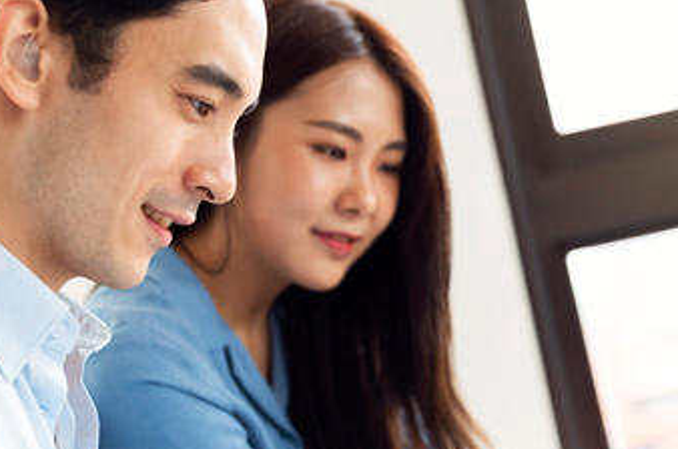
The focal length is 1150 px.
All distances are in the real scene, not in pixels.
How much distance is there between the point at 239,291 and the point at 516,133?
627 mm

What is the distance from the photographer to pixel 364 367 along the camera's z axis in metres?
1.57

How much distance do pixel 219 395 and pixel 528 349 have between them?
2.23 feet

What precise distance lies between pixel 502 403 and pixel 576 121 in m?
0.50

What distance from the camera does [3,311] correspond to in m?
0.85

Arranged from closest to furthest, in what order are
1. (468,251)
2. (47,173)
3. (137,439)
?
(47,173) < (137,439) < (468,251)

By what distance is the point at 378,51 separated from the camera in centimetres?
150

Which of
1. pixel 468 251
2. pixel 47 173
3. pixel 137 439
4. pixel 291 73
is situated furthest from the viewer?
pixel 468 251

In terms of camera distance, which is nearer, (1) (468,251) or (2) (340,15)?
(2) (340,15)

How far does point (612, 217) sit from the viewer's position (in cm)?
184

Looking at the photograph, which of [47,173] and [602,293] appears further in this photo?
[602,293]

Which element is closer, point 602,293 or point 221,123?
point 221,123

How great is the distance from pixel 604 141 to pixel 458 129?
0.86ft

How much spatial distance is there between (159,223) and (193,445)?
1.01 ft

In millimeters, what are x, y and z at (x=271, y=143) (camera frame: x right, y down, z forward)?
(-83, -101, 1450)

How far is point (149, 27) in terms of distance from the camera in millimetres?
921

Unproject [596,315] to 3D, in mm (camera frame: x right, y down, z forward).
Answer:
(439, 155, 1931)

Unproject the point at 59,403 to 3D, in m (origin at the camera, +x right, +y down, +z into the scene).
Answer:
(-0.23, 0.15, 0.94)

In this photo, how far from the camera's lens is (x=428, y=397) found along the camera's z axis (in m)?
1.57

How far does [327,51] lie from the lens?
1460mm

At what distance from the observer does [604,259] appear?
1.92 meters

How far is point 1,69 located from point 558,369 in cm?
118

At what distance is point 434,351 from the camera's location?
1.58 meters
